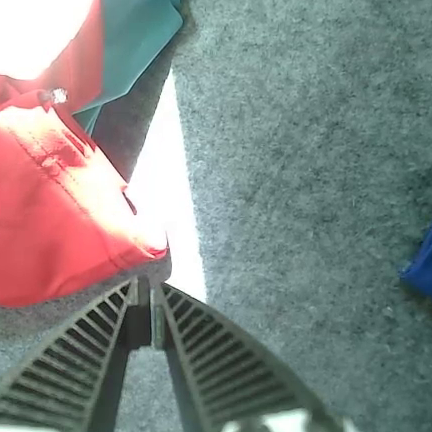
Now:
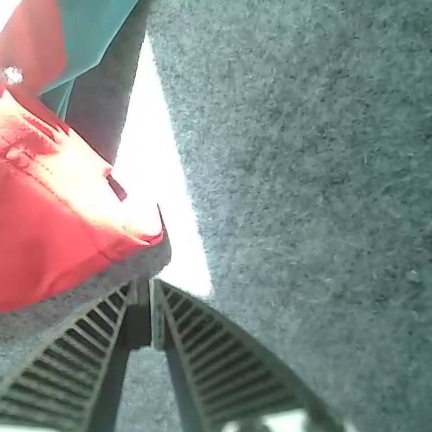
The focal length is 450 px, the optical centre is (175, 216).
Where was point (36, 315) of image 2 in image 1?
[39, 315]
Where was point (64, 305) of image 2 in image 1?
[66, 308]
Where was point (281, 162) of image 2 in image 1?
[278, 197]
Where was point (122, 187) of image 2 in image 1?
[134, 205]
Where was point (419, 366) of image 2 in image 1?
[388, 397]
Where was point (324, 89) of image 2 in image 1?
[322, 137]
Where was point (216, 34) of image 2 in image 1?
[232, 79]
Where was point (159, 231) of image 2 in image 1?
[164, 247]
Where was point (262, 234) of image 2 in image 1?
[256, 260]
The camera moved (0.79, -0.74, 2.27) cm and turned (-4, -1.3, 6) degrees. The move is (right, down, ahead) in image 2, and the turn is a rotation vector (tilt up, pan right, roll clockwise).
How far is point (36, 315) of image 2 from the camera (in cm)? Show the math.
Match in image 1: (39, 315)
Lens distortion: small
Without the rotation = (39, 315) rotated by (4, 1.3, -6) degrees = (61, 295)
Disparity in x = 61 - 36 = 25 px
Pixels from centre = 61 - 175 = -114 px
Depth = (focal length * move right - pixels from centre * move ahead) / disparity = (450 * 0.79 - (-114) * 2.27) / 25 = (355.5 - (-258.78)) / 25 = 614.28 / 25 = 24.6 cm
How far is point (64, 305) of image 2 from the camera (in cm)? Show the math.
Match in image 1: (66, 308)
Lens distortion: small
Without the rotation = (66, 308) rotated by (4, 1.3, -6) degrees = (86, 285)
Disparity in x = 86 - 64 = 22 px
Pixels from centre = 86 - 175 = -89 px
Depth = (focal length * move right - pixels from centre * move ahead) / disparity = (450 * 0.79 - (-89) * 2.27) / 22 = (355.5 - (-202.03)) / 22 = 557.53 / 22 = 25.3 cm
